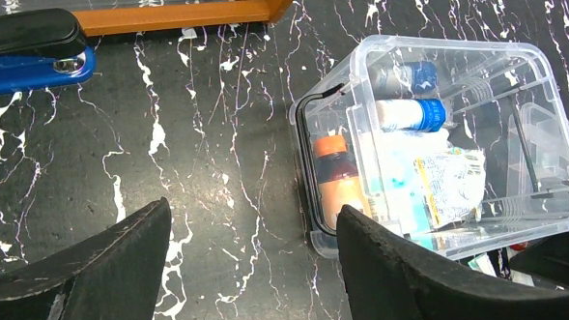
Turn the photo upside down with a half-turn. Is the blue stapler seen at (21, 51) then to the right or left of the brown bottle seen at (336, 172)?

right

Suppose someone mistakenly exchanged the positions of the blue stapler seen at (21, 51) and the brown bottle seen at (336, 172). Would the brown bottle seen at (336, 172) end up on the left or right of the blue stapler seen at (21, 51) from this camera's view?

left

